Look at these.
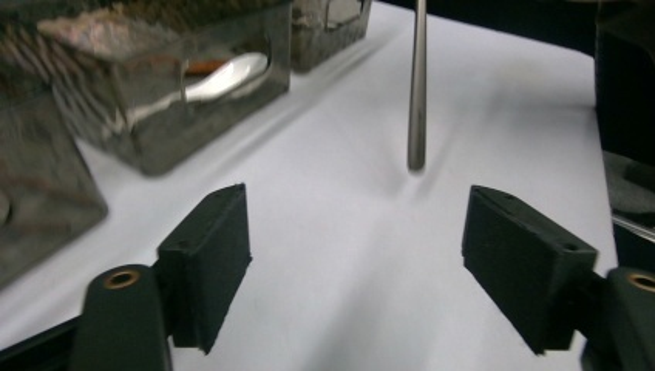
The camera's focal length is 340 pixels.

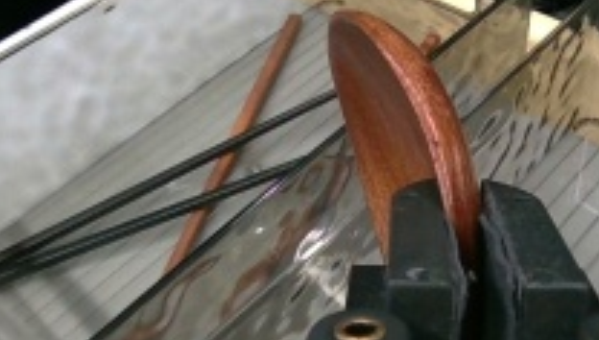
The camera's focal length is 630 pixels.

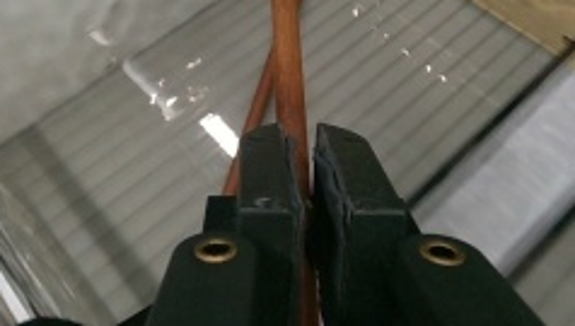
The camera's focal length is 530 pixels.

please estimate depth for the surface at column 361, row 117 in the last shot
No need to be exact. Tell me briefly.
Looks like 9 inches.
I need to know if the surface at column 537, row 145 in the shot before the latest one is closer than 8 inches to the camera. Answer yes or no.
no
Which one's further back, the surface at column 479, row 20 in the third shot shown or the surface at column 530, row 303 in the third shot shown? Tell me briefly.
The surface at column 479, row 20 in the third shot shown is the farther one.
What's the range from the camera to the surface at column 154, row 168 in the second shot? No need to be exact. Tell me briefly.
Estimated at 13 inches.
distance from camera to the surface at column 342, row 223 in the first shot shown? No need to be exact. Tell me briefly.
It's 8 inches away.
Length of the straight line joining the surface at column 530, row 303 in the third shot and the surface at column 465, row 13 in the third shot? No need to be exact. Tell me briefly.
They're about 6 inches apart.
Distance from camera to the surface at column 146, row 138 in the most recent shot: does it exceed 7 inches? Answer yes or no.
yes
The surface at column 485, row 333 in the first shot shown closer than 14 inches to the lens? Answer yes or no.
yes
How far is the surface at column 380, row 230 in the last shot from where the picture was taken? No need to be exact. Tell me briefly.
Close to 3 inches.
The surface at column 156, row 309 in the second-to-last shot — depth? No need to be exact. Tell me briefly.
Around 8 inches.
